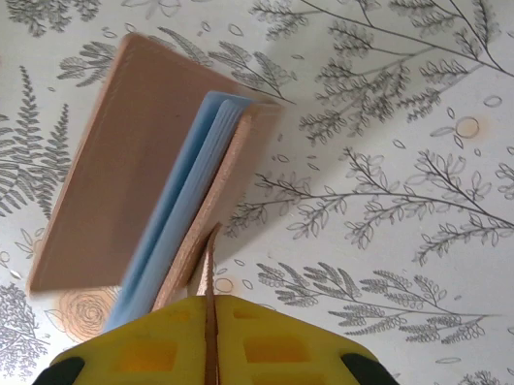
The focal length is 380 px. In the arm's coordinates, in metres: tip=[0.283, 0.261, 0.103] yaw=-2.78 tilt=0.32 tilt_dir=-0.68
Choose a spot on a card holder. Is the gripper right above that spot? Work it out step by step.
Card holder: pixel (136, 160)
Where the gripper would land: (239, 214)
Error right in the image ~ -0.030 m
Error up in the image ~ 0.033 m
Image right, in the arm's axes = (cos(yaw), sin(yaw)) = (cos(-2.78), sin(-2.78)) = (-0.935, -0.354)
Image up, in the arm's axes = (-sin(yaw), cos(yaw)) = (0.354, -0.935)
Move = error right * image right + error up * image up = -0.030 * (-0.935, -0.354) + 0.033 * (0.354, -0.935) = (0.040, -0.020) m
Goal = tip + move = (0.283, 0.261) + (0.040, -0.020) = (0.323, 0.241) m
Distance to move = sqrt(0.040**2 + (-0.020)**2) = 0.045 m
Lined up (within 0.02 m)? 0.045 >= 0.02, so no
